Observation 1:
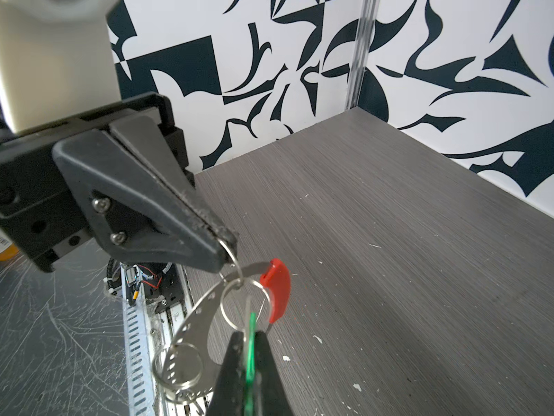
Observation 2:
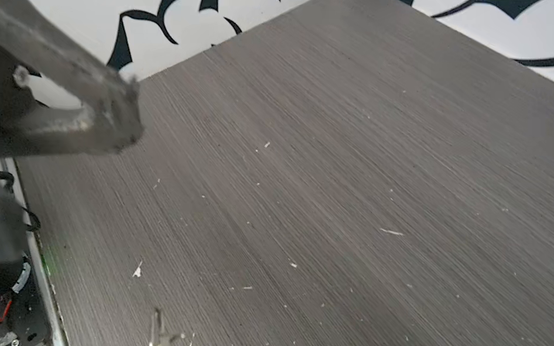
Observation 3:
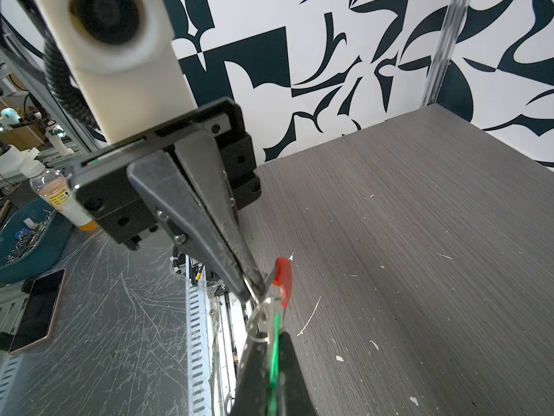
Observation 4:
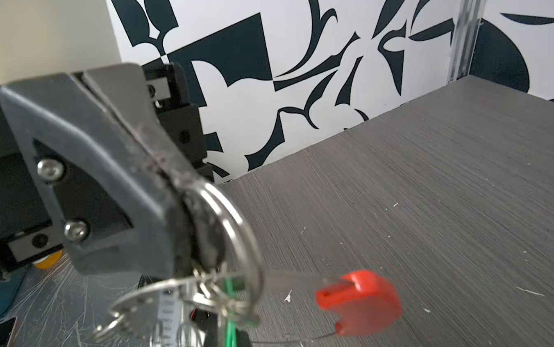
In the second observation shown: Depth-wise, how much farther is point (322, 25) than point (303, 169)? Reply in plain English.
Relative to point (303, 169), point (322, 25) is further back by 21.6 centimeters.

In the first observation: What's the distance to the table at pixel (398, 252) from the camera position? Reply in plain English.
Judging by eye, the table at pixel (398, 252) is 49.3 centimeters from the camera.

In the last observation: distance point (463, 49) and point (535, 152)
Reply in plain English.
The distance of point (463, 49) from point (535, 152) is about 33.7 centimeters.

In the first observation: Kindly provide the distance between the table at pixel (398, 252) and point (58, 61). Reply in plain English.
Measured point to point, the table at pixel (398, 252) and point (58, 61) are 54.1 centimeters apart.

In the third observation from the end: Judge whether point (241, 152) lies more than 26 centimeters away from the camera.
yes

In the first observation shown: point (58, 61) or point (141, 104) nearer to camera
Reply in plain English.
Measured from the camera, the closer of point (58, 61) and point (141, 104) is point (58, 61).

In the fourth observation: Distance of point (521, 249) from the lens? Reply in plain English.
From where the picture was taken, point (521, 249) is about 43.7 centimeters away.

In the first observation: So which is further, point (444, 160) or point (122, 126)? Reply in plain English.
Of point (444, 160) and point (122, 126), the camera is farther from point (444, 160).

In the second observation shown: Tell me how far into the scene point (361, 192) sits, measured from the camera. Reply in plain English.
The camera's distance to point (361, 192) comes out to 52.9 centimeters.

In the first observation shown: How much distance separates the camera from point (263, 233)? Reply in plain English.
The camera sees point (263, 233) at a depth of 53.1 centimeters.

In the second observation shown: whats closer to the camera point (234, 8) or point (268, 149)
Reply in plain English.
Between point (234, 8) and point (268, 149), the lens is nearest to point (268, 149).

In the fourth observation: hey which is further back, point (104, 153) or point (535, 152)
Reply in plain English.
Checking point (104, 153) against point (535, 152), the farther from the camera turns out to be point (535, 152).

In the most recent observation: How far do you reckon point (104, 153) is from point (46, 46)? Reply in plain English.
The distance from point (104, 153) to point (46, 46) is 7.1 centimeters.

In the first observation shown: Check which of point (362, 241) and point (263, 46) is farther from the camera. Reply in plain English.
Measured from the camera, the farther of point (362, 241) and point (263, 46) is point (263, 46).

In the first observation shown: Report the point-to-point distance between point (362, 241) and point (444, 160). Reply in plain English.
Point (362, 241) and point (444, 160) are 34.9 centimeters apart.

